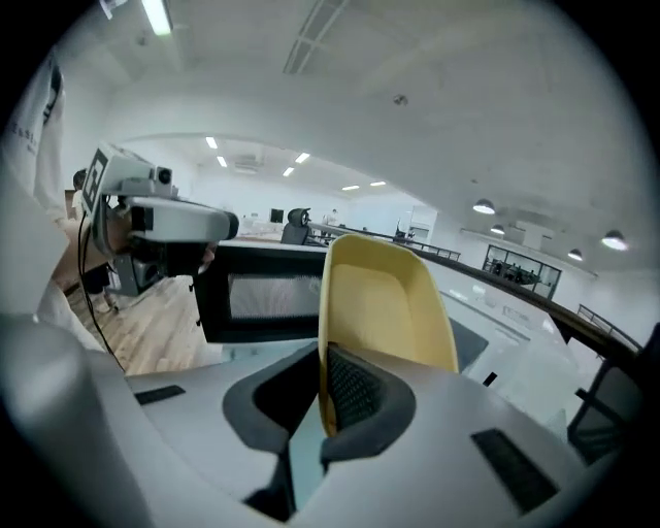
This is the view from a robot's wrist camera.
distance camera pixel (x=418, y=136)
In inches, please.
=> I'd estimate 88.2 inches.
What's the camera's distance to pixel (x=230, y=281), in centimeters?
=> Approximately 28.7 centimeters.
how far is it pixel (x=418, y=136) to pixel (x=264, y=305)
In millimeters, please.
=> It comes to 3722 millimeters.
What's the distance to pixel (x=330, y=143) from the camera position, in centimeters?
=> It's 225.0 centimeters away.
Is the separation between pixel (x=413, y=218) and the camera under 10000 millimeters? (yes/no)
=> yes
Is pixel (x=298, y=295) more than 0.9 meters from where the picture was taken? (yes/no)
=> no
